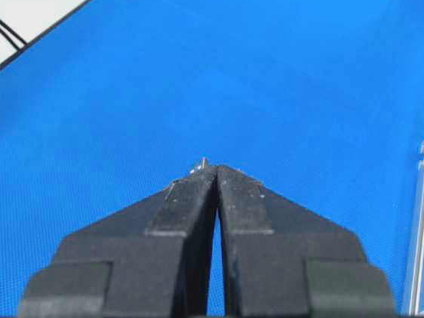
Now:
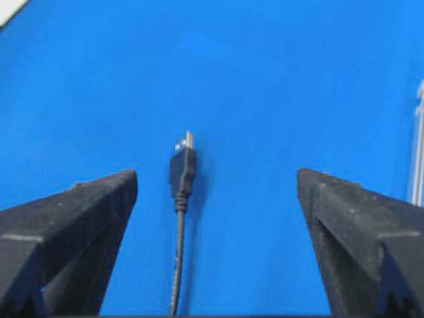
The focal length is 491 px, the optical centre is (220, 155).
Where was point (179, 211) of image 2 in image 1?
hidden
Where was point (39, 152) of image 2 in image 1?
[55, 161]
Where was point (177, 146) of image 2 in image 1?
[192, 171]
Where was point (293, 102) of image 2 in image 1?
[304, 143]
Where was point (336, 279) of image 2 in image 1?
on the gripper
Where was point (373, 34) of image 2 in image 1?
[380, 91]
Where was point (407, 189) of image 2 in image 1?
[410, 236]
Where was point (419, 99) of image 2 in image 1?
[422, 154]
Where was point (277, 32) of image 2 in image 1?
[290, 79]
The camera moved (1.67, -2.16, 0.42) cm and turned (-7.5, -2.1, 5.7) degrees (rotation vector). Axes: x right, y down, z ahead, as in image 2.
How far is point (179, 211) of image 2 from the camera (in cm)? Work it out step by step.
Same point in image 1: hidden, so can't triangulate
Depth ≈ 24.9 cm
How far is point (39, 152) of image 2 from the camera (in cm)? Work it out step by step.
Same point in image 1: (55, 161)
Lens distortion: small
Corrected for the turn = (55, 161) rotated by (7.5, 2.1, -5.7) degrees = (72, 112)
Parallax in y = 112 - 152 = -40 px
Pixels from centre = 112 - 155 = -43 px
Depth = (focal length · move down - pixels from centre · move ahead) / parallax = (491 · (-2.16) - (-43) · 0.42) / (-40) = (-1060.56 - (-18.06)) / (-40) = -1042.5 / (-40) = 26.1 cm
